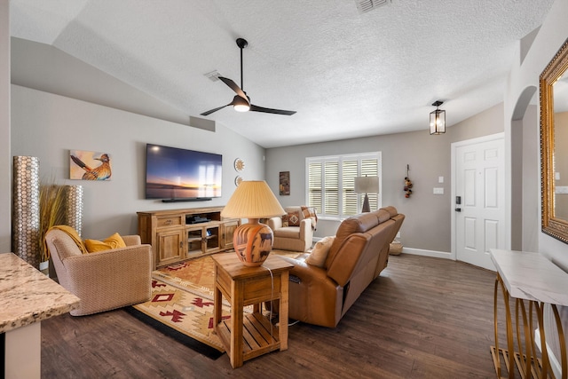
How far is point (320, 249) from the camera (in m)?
2.154
